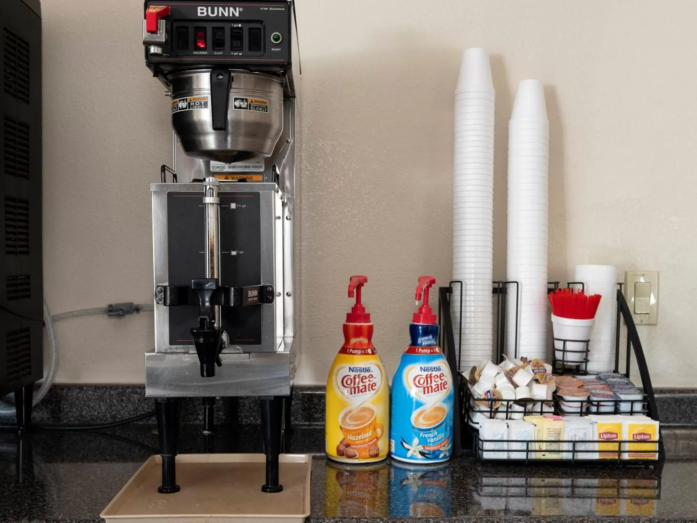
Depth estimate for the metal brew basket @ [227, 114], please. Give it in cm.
158.2cm.
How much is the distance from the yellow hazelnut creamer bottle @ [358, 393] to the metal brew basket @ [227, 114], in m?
0.522m.
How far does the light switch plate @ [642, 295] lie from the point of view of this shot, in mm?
2009mm.
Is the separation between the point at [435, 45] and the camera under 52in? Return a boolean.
False
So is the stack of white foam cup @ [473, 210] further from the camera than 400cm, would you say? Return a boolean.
False
